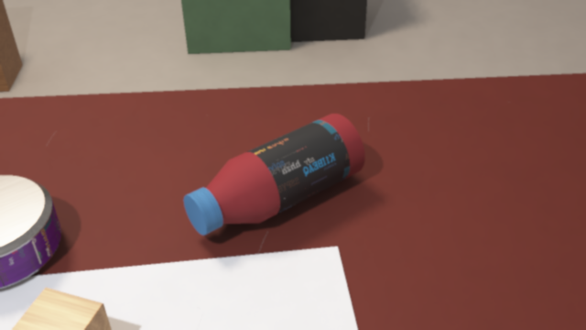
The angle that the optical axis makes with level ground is 39°.
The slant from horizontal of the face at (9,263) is 90°.
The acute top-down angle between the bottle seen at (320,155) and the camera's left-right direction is 37°.
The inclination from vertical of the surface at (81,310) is 90°.
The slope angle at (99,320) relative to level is 90°.
